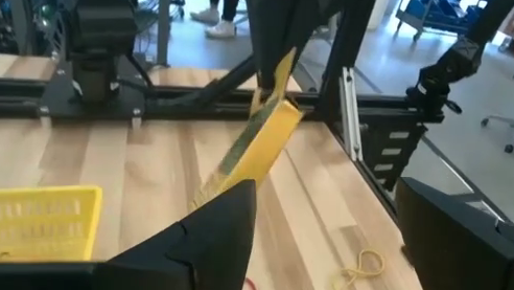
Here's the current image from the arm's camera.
> Sideways move to line up with the yellow basket at pixel (27, 224), please. Answer in mm.
left 249
> In the wrist-mounted camera's picture, how far above or below the tool's aim does the yellow basket at pixel (27, 224) appear? Answer in mm.
down 119
> How far ahead of the fingertips, in the direction they point, is the yellow basket at pixel (27, 224)? Answer in mm. Digits only.
151
